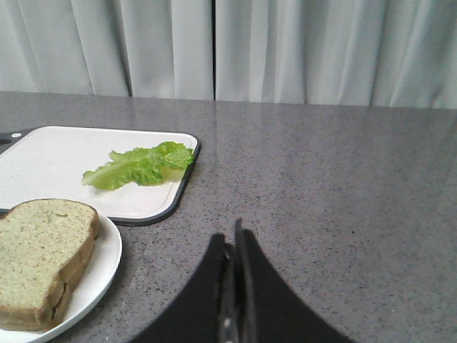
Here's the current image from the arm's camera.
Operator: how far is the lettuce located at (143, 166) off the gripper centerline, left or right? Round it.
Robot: Left by 12 cm.
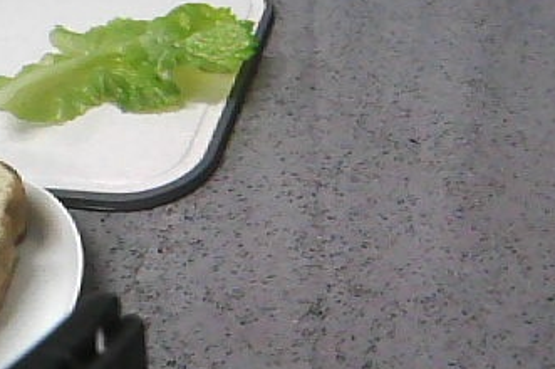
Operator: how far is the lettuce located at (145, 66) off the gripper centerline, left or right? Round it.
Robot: Left by 12 cm.
